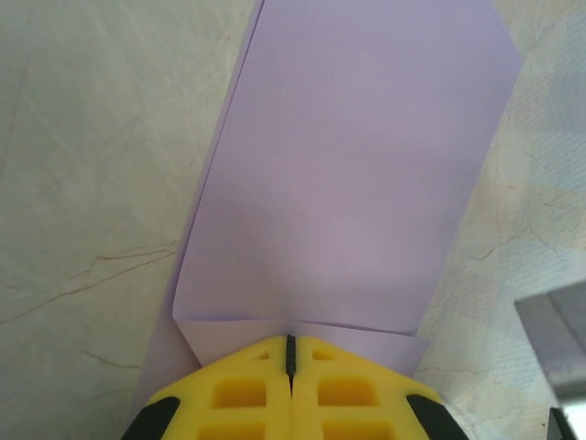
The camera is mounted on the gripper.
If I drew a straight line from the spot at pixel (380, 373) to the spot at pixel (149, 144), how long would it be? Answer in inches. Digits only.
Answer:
2.4
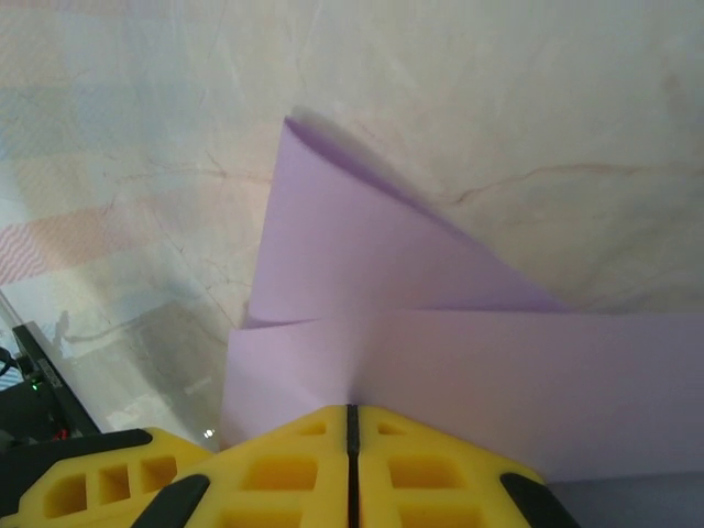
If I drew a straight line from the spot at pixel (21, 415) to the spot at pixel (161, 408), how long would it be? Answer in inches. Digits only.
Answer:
10.2
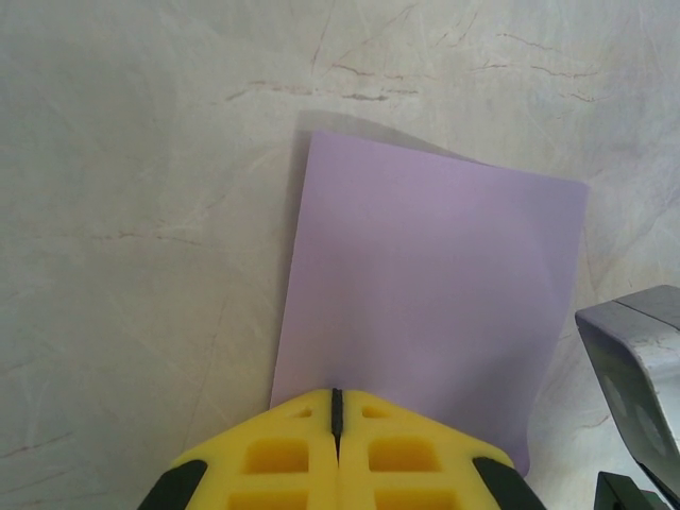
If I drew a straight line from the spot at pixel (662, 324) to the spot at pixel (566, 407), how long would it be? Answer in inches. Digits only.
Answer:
3.4
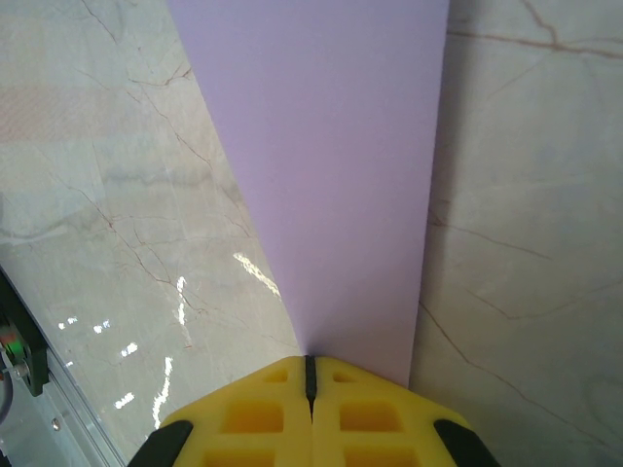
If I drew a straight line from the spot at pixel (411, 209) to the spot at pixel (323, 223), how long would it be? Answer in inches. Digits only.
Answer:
0.7
